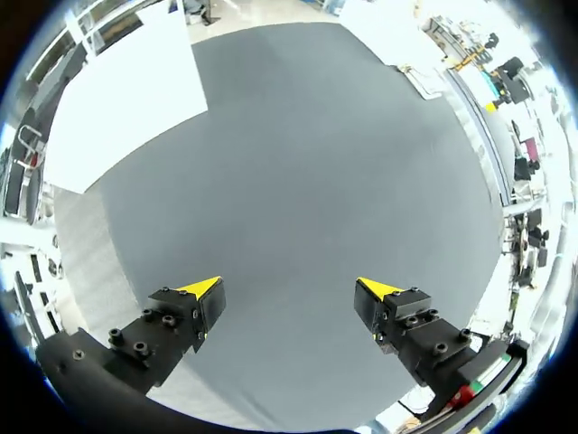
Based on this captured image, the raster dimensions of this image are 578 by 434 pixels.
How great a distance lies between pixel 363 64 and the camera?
42.9 cm

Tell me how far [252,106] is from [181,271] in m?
0.349

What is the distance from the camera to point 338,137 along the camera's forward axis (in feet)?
1.208

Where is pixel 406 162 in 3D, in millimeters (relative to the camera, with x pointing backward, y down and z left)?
(-394, -132, -292)

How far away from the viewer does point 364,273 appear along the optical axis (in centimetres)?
33.9

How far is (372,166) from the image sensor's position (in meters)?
0.373

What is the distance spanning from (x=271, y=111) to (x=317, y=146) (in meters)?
0.121

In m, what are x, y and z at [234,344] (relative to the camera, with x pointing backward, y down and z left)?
(-0.282, 0.233, 0.099)

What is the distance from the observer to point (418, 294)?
0.072 m

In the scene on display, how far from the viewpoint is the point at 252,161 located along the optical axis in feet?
1.089

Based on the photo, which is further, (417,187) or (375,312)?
(417,187)

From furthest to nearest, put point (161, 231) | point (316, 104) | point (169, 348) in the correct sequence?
point (316, 104) > point (161, 231) > point (169, 348)

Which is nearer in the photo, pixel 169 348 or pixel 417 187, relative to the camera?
pixel 169 348

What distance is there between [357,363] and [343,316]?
0.475ft

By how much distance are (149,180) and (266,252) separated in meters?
0.267

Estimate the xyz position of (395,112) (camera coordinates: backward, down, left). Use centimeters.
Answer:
(-41.5, -28.7, -29.6)

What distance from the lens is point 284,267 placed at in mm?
317

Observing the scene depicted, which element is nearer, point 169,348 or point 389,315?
point 169,348

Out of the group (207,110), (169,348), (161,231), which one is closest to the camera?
(169,348)

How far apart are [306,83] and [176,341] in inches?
19.48

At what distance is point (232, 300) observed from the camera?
0.966 ft

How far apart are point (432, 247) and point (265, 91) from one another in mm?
543

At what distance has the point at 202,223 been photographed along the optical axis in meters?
0.304
